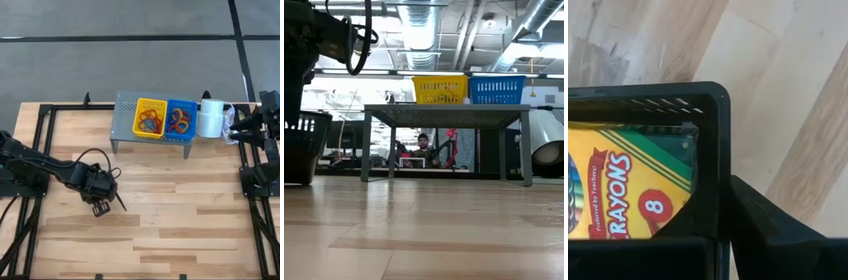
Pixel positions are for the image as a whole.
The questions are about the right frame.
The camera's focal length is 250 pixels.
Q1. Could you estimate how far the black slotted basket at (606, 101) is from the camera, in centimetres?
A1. I'd estimate 12.2 cm.

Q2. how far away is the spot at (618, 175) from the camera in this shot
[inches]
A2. Roughly 4.9 in from the viewpoint.

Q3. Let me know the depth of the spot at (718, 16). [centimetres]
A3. The camera is 17.0 cm from the spot at (718, 16).

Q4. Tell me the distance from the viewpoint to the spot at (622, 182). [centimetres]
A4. 12.6 cm from the camera.

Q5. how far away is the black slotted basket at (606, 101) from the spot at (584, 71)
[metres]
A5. My estimate is 0.065 m.

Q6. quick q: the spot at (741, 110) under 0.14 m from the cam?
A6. Nope.

